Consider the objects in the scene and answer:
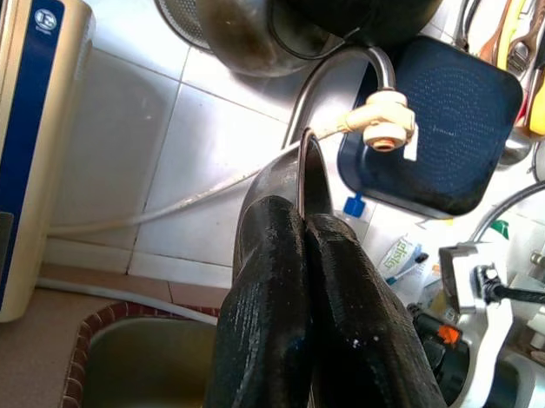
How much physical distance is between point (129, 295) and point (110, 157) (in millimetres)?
178

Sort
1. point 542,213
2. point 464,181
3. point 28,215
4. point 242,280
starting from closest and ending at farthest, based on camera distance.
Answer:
point 242,280, point 28,215, point 464,181, point 542,213

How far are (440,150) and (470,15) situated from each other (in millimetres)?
247

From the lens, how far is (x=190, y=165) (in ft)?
1.628

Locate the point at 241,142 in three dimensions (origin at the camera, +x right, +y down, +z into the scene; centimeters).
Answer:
(-4.7, -9.1, 51.9)

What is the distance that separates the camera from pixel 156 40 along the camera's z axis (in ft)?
1.448

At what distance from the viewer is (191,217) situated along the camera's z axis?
20.22 inches

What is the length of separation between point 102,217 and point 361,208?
0.388m

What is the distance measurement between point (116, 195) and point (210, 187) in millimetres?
127

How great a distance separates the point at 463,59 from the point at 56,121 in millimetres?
563

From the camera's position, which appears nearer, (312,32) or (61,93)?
(61,93)

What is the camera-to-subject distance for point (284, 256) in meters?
0.064

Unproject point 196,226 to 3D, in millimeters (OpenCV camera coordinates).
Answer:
(-114, 33, 519)

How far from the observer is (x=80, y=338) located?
1.125 ft

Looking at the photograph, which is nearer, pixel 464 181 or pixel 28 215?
pixel 28 215

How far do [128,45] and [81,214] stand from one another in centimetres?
22.3

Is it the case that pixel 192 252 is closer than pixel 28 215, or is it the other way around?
pixel 28 215

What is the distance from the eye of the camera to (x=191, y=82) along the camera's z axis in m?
0.472

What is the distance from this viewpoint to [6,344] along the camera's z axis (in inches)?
12.03

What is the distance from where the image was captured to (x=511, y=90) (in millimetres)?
582

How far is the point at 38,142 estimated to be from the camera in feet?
0.882

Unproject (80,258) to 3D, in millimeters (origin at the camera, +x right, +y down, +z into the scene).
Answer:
(-257, 73, 465)

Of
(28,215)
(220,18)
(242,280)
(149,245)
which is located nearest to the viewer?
(242,280)
